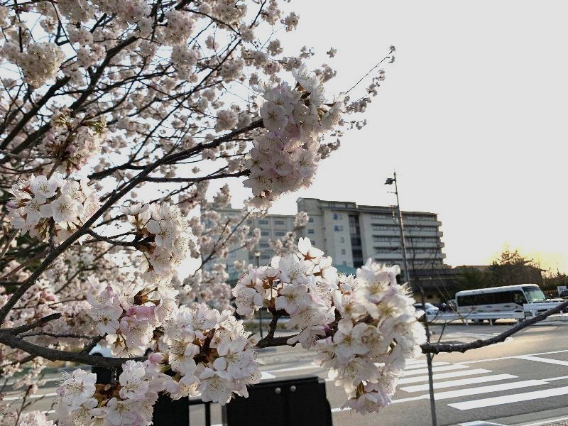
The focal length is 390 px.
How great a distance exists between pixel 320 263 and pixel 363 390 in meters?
0.44

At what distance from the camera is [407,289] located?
122 cm

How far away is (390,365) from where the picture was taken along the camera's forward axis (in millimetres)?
1137

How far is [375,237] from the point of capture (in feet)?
226

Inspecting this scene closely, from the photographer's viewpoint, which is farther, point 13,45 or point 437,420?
point 437,420

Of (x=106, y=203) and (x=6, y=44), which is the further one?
(x=6, y=44)

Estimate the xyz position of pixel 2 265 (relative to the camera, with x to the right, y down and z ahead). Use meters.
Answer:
(-2.23, 0.41, 3.12)

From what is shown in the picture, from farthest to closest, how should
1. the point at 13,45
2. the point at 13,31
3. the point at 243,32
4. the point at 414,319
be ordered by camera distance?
the point at 243,32
the point at 13,31
the point at 13,45
the point at 414,319

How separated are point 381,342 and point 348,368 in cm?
16

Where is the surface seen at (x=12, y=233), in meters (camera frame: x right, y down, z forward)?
(-1.39, 0.11, 2.02)

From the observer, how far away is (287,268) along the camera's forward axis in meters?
1.34

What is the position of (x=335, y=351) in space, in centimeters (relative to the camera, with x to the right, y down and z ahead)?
(15, 41, 117)

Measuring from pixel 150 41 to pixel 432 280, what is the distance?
4.58m

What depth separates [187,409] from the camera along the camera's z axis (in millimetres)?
3742

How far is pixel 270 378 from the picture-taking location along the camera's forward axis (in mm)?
10438

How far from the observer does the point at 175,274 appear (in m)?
1.69

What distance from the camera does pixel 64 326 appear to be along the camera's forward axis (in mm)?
3305

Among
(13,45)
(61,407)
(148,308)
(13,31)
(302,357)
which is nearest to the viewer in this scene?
(61,407)

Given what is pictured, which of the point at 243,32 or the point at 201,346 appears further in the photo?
the point at 243,32

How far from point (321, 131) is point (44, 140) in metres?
1.95

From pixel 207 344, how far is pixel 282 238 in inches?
466

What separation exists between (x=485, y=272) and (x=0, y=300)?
41172mm

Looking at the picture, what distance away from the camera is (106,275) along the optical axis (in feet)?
22.5
